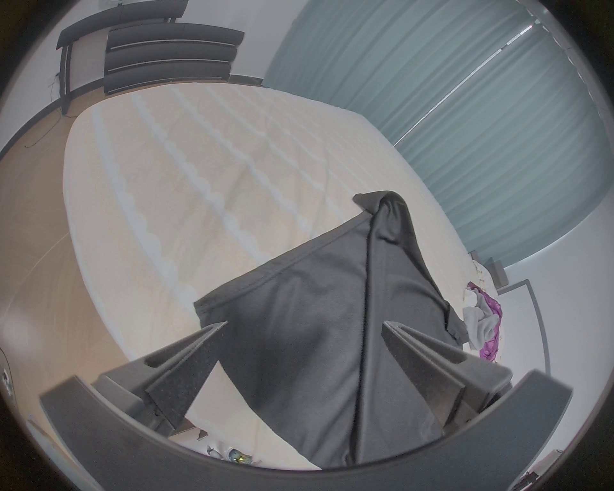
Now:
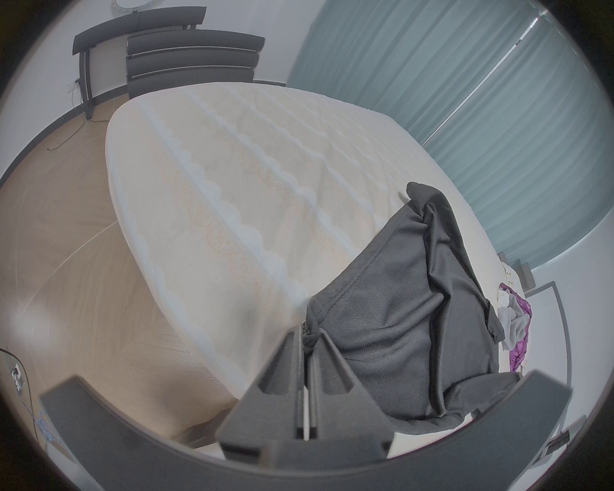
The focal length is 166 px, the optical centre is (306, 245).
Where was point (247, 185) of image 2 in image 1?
[159, 194]
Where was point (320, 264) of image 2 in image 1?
[216, 270]
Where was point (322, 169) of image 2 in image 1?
[245, 171]
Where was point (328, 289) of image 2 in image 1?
[218, 295]
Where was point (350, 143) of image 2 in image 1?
[294, 141]
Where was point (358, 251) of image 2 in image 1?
[264, 256]
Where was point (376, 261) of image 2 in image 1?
[284, 267]
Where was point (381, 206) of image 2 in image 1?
[310, 206]
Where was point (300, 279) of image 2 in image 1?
[192, 284]
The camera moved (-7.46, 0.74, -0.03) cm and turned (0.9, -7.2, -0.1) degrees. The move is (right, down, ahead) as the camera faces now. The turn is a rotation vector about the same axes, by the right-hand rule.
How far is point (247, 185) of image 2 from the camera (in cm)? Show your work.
In image 1: (159, 194)
Lens distortion: too large to triangulate
Depth ≈ 14.7 cm
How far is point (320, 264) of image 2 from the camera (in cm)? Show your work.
In image 1: (216, 270)
Lens distortion: too large to triangulate
Depth ≈ 14.3 cm
